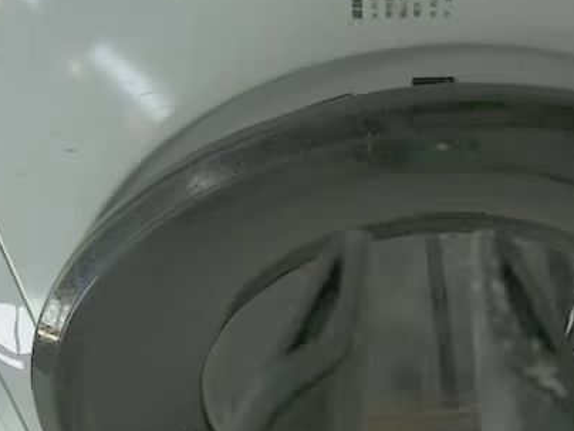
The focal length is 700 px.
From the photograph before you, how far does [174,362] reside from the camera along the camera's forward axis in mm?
436

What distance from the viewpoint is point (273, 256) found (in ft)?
1.227

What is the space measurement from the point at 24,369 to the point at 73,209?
146 millimetres

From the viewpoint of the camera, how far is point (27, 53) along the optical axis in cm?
36.0

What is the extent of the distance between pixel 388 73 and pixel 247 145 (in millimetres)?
71

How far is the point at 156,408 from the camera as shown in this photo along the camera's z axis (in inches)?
18.06

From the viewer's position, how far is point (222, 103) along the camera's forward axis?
36.4 cm

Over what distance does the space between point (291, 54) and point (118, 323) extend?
0.569 feet

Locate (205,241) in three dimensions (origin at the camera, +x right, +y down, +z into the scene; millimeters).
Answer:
(-39, 12, 356)

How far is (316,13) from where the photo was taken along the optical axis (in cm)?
33.2

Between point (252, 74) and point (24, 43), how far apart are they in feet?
0.351

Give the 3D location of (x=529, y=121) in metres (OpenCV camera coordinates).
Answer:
(0.104, -0.041, 0.290)

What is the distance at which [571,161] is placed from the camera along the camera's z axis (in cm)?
30.0

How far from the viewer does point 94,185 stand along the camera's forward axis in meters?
0.403

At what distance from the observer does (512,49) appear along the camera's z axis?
32.4cm

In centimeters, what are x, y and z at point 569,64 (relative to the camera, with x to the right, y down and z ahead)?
(13.2, -7.2, 31.4)
